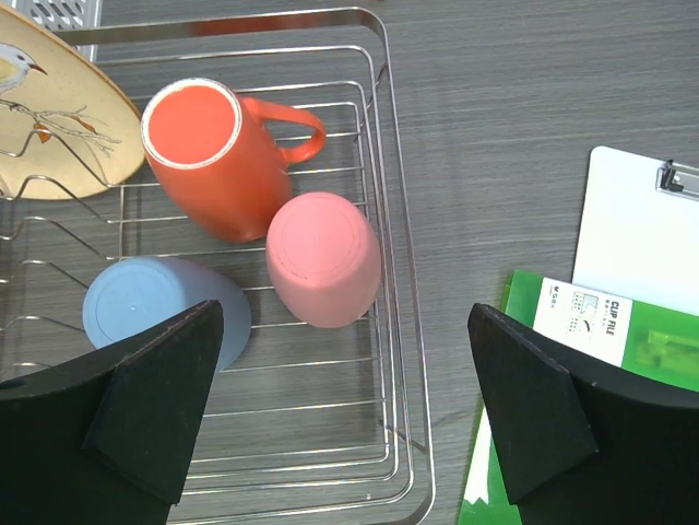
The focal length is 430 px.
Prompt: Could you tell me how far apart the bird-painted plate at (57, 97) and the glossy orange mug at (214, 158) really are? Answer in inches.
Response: Looks like 4.9 in.

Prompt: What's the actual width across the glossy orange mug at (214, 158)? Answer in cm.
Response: Around 10.9 cm, I'd say.

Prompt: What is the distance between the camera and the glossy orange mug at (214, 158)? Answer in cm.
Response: I'd say 23.0 cm.

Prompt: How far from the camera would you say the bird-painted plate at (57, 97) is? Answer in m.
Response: About 0.265 m from the camera.

